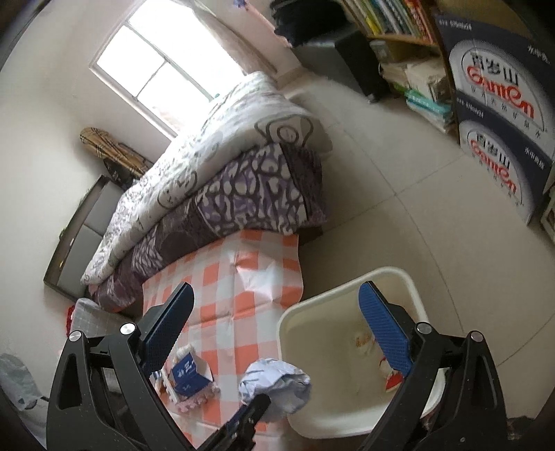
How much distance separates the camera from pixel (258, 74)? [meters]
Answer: 1.232
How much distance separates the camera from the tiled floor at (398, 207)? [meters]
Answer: 0.579
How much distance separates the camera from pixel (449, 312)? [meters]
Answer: 0.352
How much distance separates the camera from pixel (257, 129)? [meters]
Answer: 0.501
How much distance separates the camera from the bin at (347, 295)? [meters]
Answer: 0.300
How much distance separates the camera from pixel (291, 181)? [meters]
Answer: 0.501
